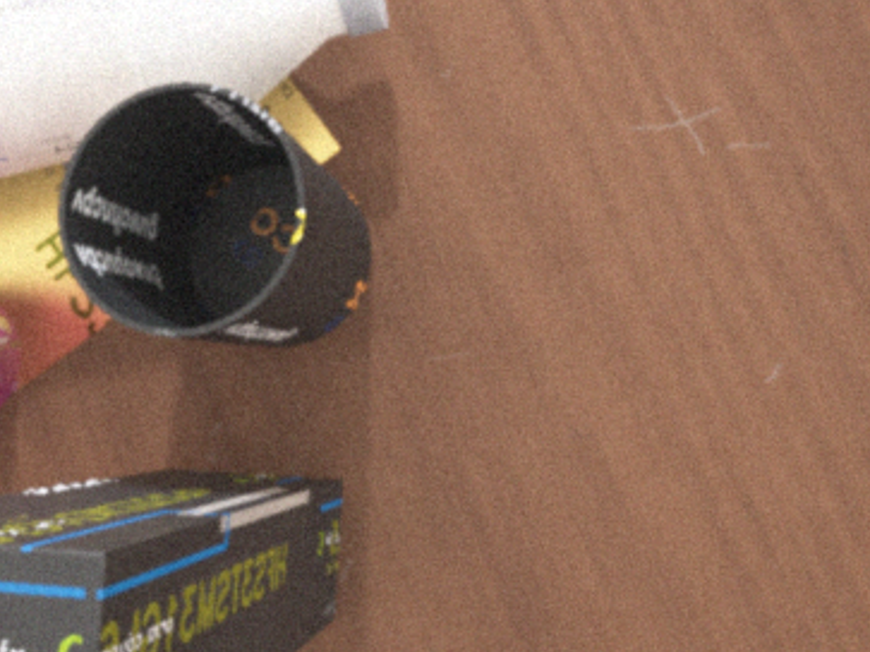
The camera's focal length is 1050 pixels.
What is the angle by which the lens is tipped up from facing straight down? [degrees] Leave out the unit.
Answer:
10
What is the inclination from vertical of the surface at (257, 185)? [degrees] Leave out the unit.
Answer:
89
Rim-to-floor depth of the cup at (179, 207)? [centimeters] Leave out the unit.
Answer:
9.3
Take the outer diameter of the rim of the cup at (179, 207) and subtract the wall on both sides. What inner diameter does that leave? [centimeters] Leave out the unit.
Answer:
7.1
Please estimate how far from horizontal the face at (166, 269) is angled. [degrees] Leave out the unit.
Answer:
89
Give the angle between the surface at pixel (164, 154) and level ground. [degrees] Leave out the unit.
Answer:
89
